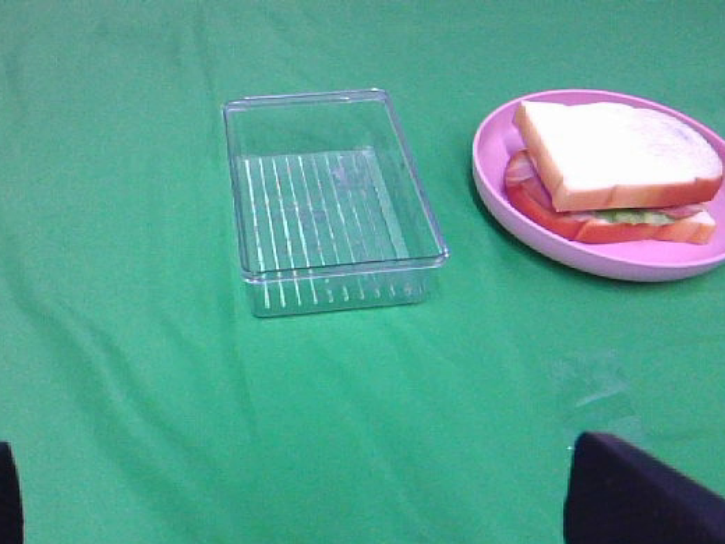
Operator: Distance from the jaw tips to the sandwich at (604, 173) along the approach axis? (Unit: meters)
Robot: about 0.38 m
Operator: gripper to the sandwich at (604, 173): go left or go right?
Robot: right
